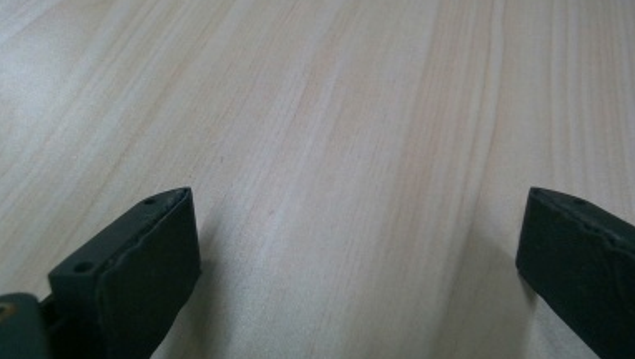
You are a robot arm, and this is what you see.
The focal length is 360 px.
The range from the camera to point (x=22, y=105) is 0.129 meters.
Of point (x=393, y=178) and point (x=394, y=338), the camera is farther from point (x=393, y=178).
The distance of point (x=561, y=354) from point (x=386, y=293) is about 0.047 meters.
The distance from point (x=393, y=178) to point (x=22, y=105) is 0.132 meters.
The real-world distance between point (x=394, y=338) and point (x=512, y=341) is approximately 0.031 meters.
